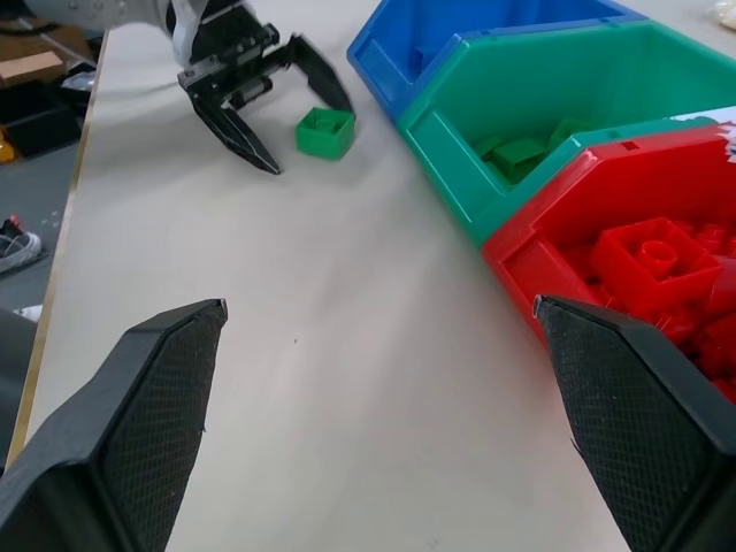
The camera is separated from pixel [313, 404] by 200 mm.
The camera is separated from pixel [619, 442] by 72 mm.
The distance of pixel [636, 176] from pixel [441, 104] is about 120 mm.
The additional distance from the camera to pixel [441, 104], beyond pixel [529, 292], is 73 mm.
